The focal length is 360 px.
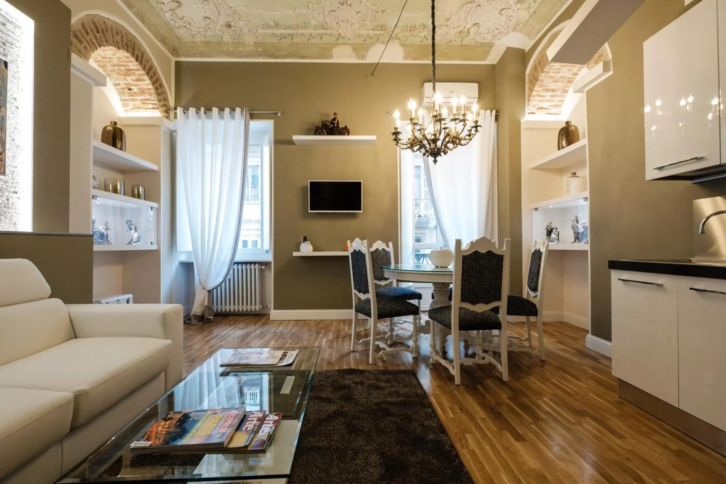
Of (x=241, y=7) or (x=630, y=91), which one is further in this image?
(x=241, y=7)

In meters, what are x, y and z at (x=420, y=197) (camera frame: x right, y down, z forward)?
(0.81, -0.63, 5.15)

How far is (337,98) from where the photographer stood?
489 cm

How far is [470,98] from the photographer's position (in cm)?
485

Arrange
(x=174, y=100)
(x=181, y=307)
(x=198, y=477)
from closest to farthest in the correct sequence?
(x=198, y=477) → (x=181, y=307) → (x=174, y=100)

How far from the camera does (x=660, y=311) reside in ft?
6.33

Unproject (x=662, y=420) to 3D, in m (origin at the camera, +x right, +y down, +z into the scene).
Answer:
(1.62, 0.97, 1.96)

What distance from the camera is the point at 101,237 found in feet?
11.8

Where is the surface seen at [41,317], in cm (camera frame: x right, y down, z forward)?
(-165, 39, 186)

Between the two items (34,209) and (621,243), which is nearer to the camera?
(34,209)

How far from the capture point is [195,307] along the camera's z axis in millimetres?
4633

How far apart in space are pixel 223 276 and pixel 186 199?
110 cm

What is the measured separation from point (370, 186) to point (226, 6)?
8.59 feet

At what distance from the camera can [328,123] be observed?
4781 mm

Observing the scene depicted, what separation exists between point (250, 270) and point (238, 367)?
3.33 metres

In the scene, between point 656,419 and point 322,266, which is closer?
point 656,419

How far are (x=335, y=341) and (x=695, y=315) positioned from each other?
2792mm

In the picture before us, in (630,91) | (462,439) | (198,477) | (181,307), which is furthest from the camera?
(630,91)

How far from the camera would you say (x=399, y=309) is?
3.01 m

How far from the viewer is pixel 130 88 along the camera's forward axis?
4.43m

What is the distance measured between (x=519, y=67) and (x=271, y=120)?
129 inches

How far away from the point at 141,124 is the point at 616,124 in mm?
5061

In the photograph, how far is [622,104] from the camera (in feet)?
9.73
